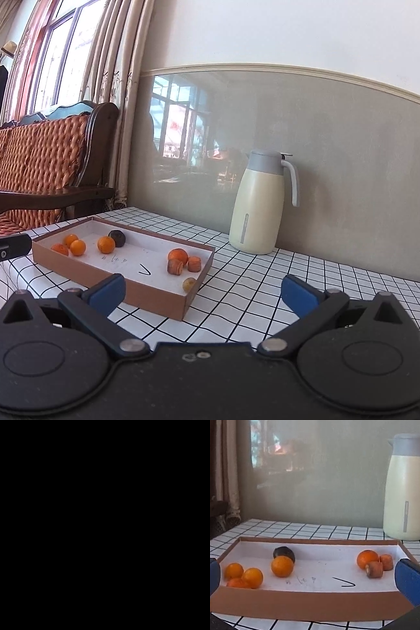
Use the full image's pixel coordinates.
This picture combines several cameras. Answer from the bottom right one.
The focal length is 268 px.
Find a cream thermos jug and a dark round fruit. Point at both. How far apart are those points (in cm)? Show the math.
Cream thermos jug: at (410, 487), depth ≈ 62.9 cm
Dark round fruit: at (284, 553), depth ≈ 49.9 cm
Offset across the image ≈ 32.6 cm
Depth offset = 62.9 - 49.9 = 13.0 cm
Straight-line distance = sqrt(offset across the image^2 + depth offset^2) = sqrt(32.6^2 + 13.0^2) = 35.1 cm
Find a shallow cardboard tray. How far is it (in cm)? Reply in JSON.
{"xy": [309, 601], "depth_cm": 32.6}
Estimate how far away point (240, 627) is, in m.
0.314
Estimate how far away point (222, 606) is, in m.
0.335
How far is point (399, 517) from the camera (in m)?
0.646
